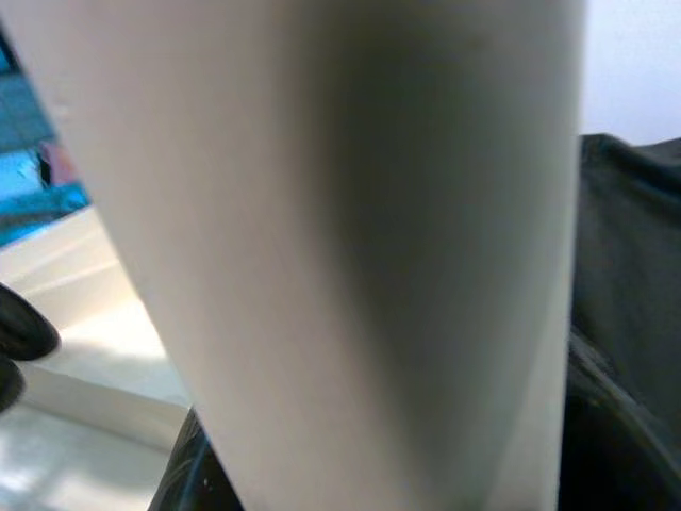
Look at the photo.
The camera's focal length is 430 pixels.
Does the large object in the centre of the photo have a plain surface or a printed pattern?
Plain surface

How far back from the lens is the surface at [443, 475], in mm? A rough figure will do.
60 millimeters.

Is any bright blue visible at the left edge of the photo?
Yes, bright blue is visible at the left edge of the photo.

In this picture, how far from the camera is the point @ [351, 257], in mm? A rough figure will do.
51 millimeters.

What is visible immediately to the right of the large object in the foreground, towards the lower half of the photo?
A dark, fabric-like item is next to the large pale object, on its right.

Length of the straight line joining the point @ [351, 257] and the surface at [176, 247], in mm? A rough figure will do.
22 millimeters.

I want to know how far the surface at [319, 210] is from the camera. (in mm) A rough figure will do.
50 millimeters.

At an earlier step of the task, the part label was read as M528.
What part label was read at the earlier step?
M528

